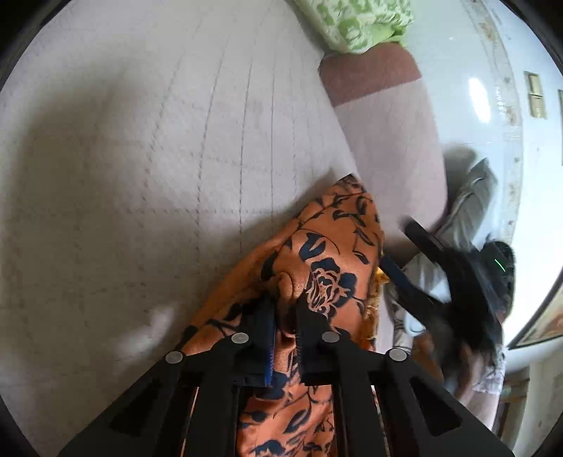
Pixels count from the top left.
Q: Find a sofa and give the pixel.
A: x=140, y=148
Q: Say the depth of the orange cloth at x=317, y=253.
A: Roughly 0.133 metres.
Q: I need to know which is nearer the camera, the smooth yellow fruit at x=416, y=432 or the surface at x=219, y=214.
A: I don't see a smooth yellow fruit.
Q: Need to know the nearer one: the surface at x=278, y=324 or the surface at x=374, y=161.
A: The surface at x=278, y=324 is in front.
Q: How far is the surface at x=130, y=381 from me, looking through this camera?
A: Depth: 0.062 metres.
